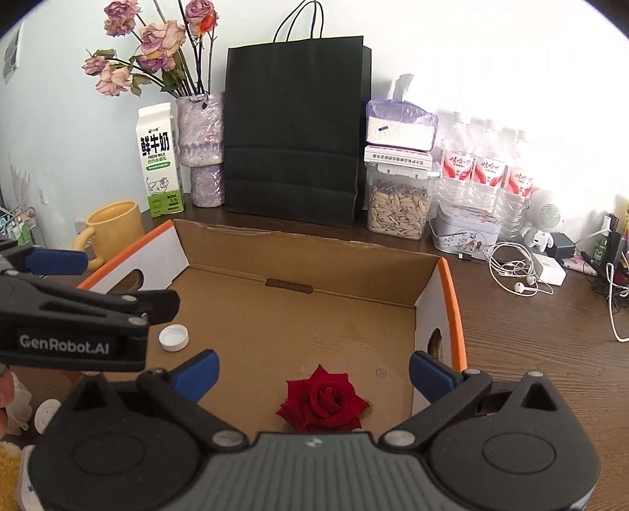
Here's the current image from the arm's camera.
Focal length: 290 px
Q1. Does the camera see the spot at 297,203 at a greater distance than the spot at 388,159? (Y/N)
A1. Y

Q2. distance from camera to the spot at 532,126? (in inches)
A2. 14.7 inches

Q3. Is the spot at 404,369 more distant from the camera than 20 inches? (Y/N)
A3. N

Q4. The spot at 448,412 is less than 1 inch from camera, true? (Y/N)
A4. N

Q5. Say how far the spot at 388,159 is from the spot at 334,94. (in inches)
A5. 5.4 inches

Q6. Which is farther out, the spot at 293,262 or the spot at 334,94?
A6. The spot at 334,94

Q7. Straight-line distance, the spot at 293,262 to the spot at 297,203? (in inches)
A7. 8.2 inches

